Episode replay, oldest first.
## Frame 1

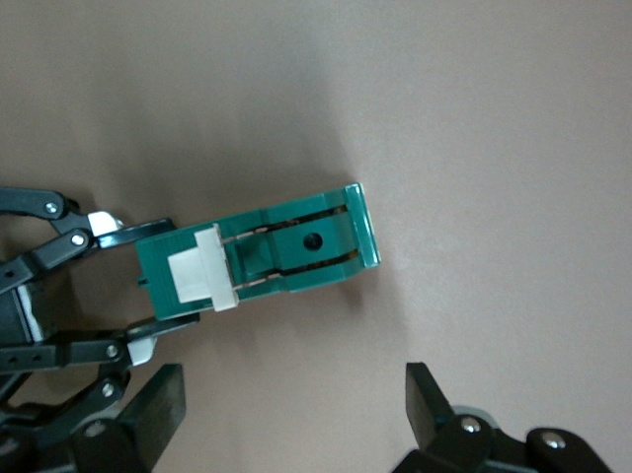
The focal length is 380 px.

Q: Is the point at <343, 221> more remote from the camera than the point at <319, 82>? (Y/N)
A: N
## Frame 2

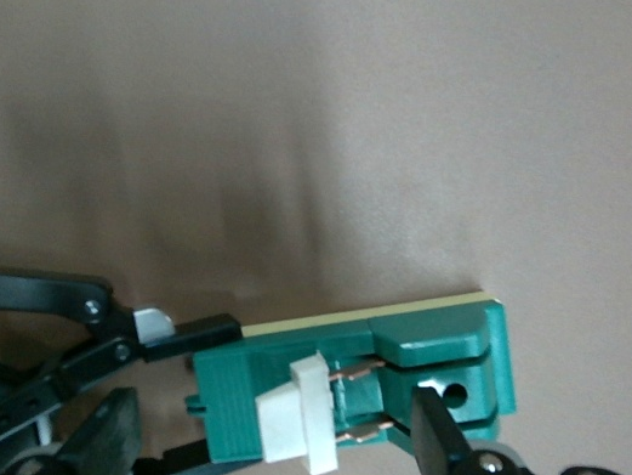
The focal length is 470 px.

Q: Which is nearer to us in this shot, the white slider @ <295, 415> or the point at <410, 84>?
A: The white slider @ <295, 415>
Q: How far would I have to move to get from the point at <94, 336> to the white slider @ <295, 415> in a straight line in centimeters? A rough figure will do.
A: 8cm
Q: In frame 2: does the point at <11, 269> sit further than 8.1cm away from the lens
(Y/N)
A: Y
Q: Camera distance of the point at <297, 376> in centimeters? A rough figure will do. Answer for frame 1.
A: 23cm
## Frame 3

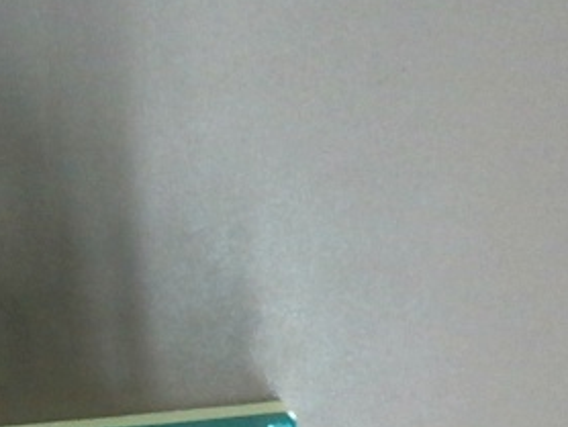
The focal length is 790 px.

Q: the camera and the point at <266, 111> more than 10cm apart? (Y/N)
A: Y
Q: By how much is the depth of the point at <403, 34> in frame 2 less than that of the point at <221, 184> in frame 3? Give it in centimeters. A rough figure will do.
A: 3cm
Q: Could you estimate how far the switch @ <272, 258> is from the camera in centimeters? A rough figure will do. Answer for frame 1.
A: 19cm
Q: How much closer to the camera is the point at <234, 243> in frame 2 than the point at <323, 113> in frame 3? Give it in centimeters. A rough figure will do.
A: 3cm
